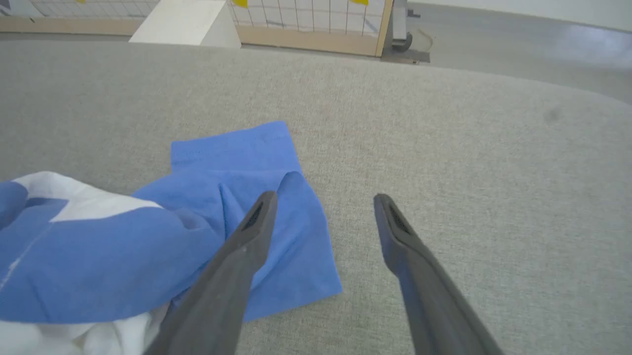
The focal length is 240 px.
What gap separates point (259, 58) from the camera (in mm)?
277

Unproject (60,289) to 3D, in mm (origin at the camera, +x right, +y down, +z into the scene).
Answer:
(-112, 49, 100)

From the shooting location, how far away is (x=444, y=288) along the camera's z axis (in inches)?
2.52

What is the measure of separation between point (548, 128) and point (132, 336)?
0.37 meters

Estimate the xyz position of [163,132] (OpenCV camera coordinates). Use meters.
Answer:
(-0.141, -0.041, 0.221)

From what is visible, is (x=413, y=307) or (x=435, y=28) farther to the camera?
(x=435, y=28)

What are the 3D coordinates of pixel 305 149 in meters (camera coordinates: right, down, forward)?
(-0.009, -0.024, 0.211)

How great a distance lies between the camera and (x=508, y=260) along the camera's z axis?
0.560 feet

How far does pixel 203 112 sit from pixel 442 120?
0.745ft

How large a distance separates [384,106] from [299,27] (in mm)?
630

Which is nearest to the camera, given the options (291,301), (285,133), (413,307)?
(413,307)

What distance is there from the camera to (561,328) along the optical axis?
154 mm

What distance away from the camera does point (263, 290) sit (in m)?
0.15

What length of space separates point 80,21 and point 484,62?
142.2 centimetres

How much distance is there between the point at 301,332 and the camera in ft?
0.50

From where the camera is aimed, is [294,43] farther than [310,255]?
Yes

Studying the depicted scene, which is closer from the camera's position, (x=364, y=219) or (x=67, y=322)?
(x=67, y=322)

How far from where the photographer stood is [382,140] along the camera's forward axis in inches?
8.48

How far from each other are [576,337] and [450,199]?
11.9 centimetres

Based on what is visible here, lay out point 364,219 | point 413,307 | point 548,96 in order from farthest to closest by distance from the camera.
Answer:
1. point 548,96
2. point 364,219
3. point 413,307

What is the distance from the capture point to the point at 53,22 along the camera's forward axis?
85.1cm

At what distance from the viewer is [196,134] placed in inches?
8.64

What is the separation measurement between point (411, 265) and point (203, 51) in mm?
317
